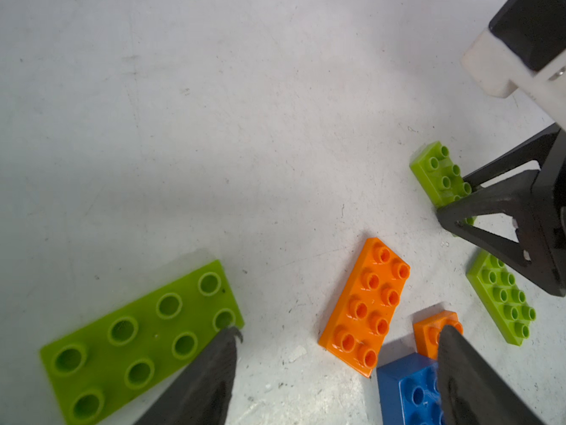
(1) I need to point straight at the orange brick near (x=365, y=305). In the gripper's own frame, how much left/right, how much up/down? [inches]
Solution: 0.9 right / 1.6 down
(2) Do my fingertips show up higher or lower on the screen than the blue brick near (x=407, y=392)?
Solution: higher
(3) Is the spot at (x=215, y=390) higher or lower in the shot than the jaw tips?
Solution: lower
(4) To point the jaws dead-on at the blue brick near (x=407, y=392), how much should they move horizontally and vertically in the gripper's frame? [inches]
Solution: 1.7 right / 2.9 down
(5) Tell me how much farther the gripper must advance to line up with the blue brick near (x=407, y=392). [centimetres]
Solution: 2.2
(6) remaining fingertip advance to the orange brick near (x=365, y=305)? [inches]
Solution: 1.8
